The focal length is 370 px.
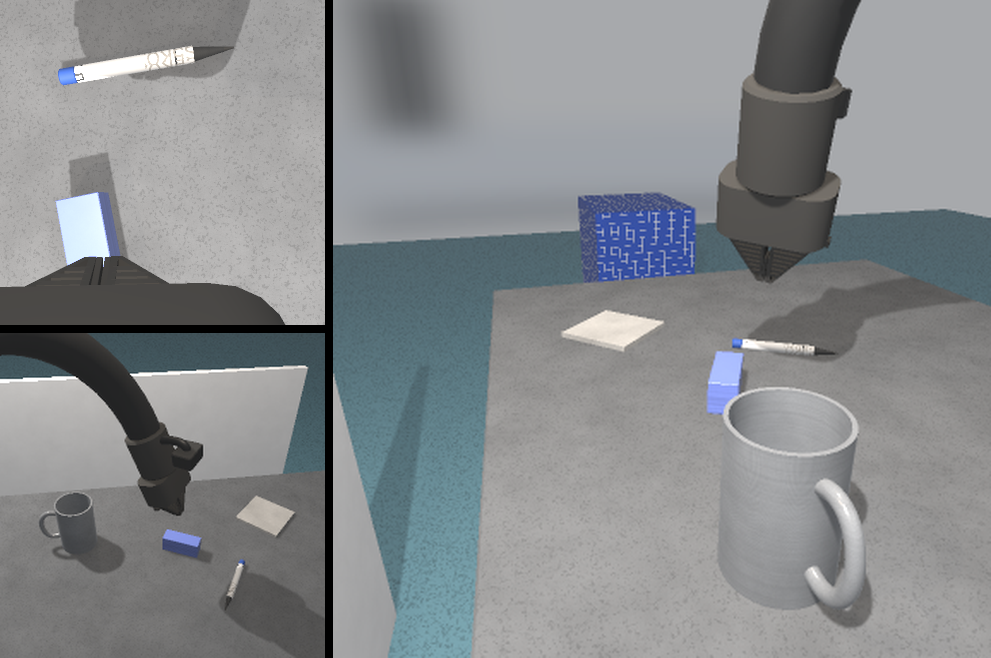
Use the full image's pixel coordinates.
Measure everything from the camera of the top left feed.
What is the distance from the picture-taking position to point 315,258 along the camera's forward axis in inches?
10.01

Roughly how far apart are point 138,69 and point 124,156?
0.06 metres

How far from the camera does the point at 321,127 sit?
0.26 metres

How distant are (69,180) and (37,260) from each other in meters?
0.06

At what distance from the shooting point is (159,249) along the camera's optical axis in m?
0.26

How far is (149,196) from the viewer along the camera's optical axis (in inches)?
10.44

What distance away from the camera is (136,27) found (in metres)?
0.28

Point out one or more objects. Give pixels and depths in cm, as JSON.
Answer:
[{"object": "marker", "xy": [137, 64], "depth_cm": 26.3}, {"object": "block", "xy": [87, 226], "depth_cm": 23.2}]

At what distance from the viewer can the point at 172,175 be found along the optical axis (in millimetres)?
266

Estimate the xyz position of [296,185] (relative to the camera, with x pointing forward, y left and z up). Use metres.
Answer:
(0.260, -0.092, -0.016)

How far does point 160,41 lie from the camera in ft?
0.91

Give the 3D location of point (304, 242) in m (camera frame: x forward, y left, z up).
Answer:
(0.256, -0.097, -0.055)

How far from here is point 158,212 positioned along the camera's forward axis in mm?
264
